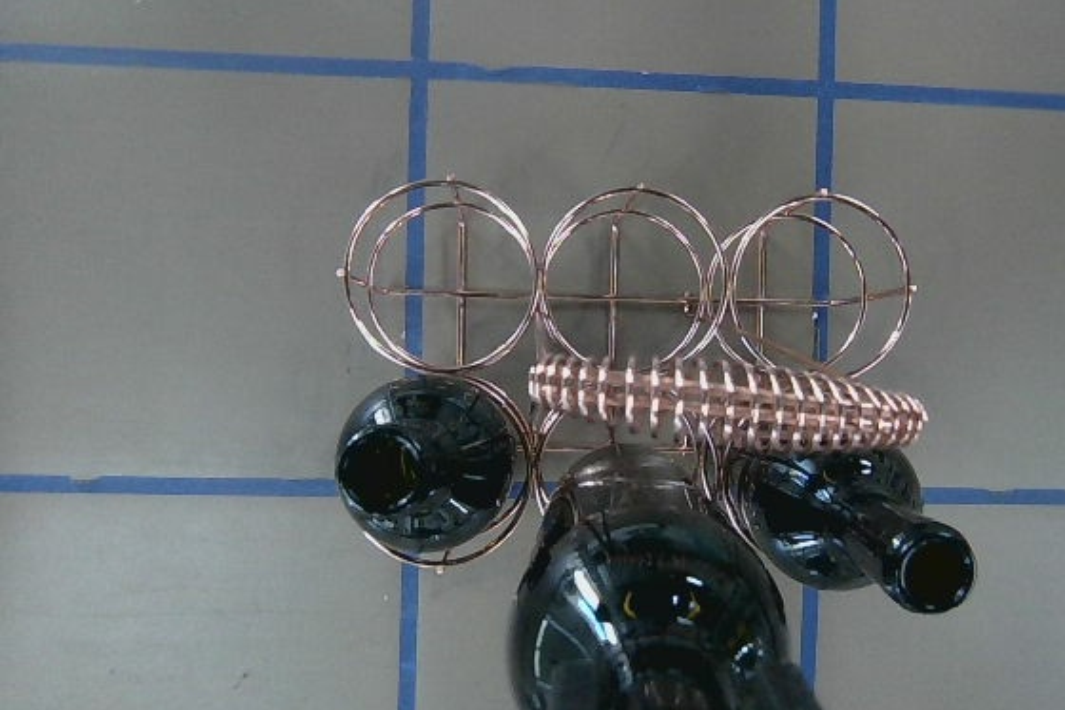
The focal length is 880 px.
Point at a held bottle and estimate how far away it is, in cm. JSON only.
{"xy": [647, 592], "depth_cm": 19.5}
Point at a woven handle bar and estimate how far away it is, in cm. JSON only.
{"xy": [723, 410], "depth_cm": 19.4}
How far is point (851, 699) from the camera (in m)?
0.529
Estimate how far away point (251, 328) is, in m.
0.494
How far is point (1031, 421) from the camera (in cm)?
53.1
